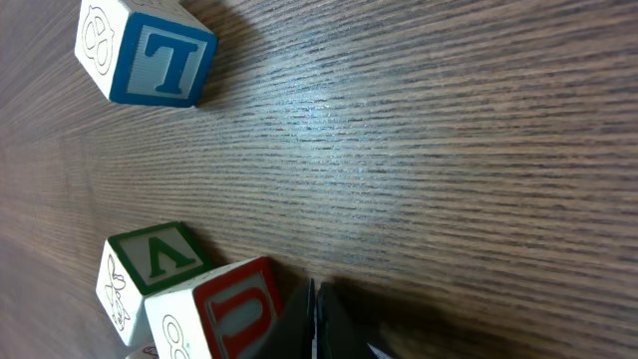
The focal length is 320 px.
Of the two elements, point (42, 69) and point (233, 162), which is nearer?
point (233, 162)

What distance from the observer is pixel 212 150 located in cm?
12.1

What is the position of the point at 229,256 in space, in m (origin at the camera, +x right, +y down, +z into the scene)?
(-0.033, 0.029, 0.122)

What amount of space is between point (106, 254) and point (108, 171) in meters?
0.078

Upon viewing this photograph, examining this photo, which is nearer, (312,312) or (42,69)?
(312,312)

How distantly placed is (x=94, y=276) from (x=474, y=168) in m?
0.235

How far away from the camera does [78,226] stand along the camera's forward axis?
214mm

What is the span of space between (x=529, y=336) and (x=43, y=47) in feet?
0.966

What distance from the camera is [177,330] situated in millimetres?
92

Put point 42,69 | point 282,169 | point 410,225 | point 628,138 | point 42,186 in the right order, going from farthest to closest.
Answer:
point 42,186 → point 42,69 → point 282,169 → point 410,225 → point 628,138

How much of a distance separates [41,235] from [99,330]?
0.113m

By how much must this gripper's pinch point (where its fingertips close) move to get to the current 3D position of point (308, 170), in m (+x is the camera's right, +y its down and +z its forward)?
(-0.002, -0.037, 0.001)

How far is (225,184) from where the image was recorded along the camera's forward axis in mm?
119

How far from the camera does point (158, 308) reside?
0.320ft

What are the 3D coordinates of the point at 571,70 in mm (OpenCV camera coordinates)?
(46, -20, 58)

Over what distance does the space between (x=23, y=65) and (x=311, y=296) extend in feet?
0.958

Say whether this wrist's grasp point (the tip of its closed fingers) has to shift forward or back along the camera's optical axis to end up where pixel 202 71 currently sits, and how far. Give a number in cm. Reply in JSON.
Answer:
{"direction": "forward", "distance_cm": 2.0}

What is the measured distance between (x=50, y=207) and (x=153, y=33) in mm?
225

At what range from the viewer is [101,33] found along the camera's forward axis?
0.316 feet

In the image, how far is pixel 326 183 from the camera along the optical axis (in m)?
0.092

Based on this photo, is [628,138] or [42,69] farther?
[42,69]

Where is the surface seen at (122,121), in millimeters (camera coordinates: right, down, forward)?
(-97, -29, 160)

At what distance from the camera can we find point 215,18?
0.111 meters

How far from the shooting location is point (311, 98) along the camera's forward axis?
92 mm

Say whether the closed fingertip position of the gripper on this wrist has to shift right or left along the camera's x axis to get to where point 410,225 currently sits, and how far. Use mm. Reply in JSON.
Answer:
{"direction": "right", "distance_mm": 23}

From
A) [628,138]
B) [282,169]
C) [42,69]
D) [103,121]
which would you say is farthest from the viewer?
[42,69]

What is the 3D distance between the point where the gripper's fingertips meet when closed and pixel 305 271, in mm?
9
